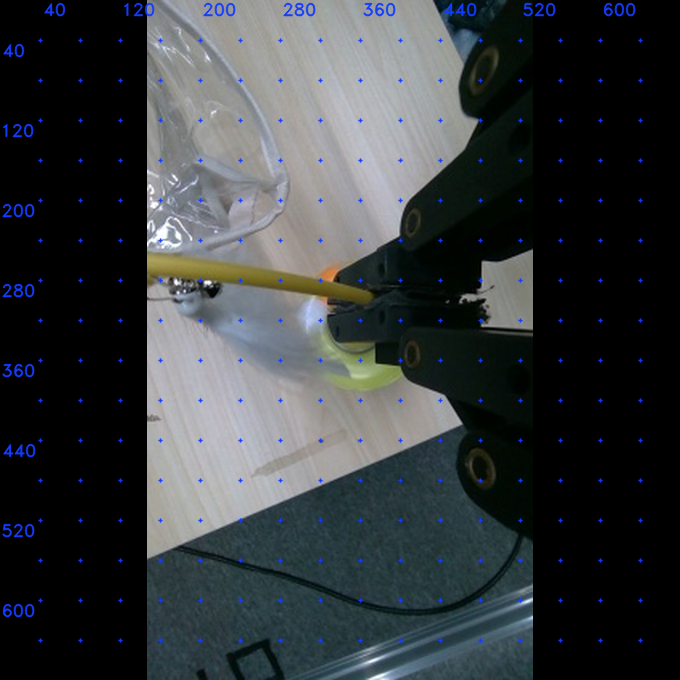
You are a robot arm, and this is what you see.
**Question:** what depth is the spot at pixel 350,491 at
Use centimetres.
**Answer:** 91.8 cm

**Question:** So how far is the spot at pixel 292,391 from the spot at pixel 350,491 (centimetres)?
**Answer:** 71.2 cm

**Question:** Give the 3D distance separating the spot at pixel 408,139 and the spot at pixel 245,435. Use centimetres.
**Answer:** 29.9 cm

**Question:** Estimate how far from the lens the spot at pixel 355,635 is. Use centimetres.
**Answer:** 90.1 cm

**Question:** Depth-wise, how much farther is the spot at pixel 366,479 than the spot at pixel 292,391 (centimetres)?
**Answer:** 61.4 cm

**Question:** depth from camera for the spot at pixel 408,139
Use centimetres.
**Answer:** 30.9 cm

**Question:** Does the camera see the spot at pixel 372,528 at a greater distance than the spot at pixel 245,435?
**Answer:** Yes

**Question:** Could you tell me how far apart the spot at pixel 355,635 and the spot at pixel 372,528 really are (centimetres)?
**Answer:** 28.1 cm

